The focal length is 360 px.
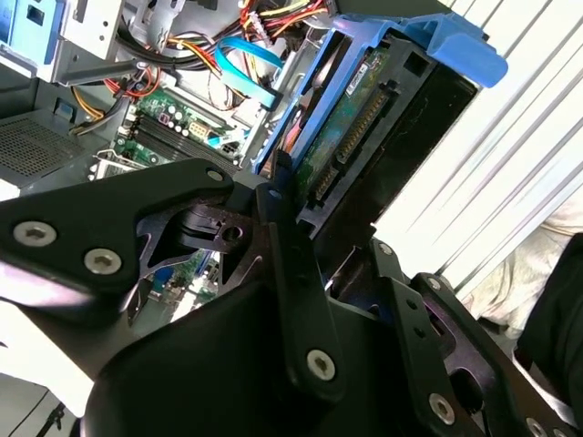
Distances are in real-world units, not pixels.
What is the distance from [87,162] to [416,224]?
1.349 ft

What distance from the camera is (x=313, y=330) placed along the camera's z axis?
7.3cm

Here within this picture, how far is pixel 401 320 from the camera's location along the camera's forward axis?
0.089 m

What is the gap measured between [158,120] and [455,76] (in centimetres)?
37.6

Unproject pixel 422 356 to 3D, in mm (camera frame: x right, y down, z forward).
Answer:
(30, 31, 80)

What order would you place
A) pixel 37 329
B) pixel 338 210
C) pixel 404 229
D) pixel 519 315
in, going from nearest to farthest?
pixel 37 329 < pixel 338 210 < pixel 404 229 < pixel 519 315

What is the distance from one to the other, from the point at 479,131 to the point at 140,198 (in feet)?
1.389

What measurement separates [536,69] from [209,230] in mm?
423

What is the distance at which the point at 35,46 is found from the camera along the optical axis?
24.6 centimetres

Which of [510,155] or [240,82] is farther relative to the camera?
[510,155]

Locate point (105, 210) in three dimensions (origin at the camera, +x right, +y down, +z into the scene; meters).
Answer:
(-0.040, -0.001, 0.078)

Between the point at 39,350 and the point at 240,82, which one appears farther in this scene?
the point at 240,82

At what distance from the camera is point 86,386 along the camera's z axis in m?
0.060

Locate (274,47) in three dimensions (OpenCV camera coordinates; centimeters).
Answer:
(-1.6, -17.2, 36.5)

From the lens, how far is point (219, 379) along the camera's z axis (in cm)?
6.2

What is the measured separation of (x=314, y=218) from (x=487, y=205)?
0.401 metres

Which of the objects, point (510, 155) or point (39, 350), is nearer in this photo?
point (39, 350)

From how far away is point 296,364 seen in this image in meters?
0.064

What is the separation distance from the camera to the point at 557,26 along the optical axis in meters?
0.359

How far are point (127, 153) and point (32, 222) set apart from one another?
0.405 m

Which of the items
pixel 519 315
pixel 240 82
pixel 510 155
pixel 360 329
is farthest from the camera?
pixel 519 315

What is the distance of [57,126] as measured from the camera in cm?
42.2

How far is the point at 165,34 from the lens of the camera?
34.0 centimetres
